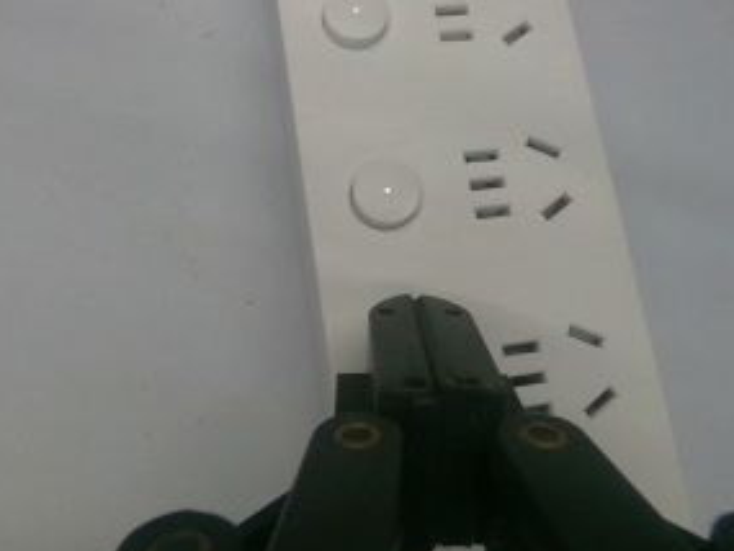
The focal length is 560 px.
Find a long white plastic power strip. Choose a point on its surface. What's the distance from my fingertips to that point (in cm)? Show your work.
Where the fingertips would meet: pixel (396, 341), depth: about 11.2 cm
Long white plastic power strip: pixel (459, 207), depth: about 12.2 cm
Forward = object depth - fingertip depth = 12.2 - 11.2 = 1.0 cm
Right of the fingertips: about 1.5 cm
Down from the fingertips: about -2.9 cm
Distance = sqrt(forward^2 + right^2 + down^2) = sqrt(1.0^2 + 1.5^2 + (-2.9)^2) = 3.4 cm
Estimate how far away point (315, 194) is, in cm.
12.0
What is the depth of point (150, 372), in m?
0.139
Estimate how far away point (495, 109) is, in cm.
12.8
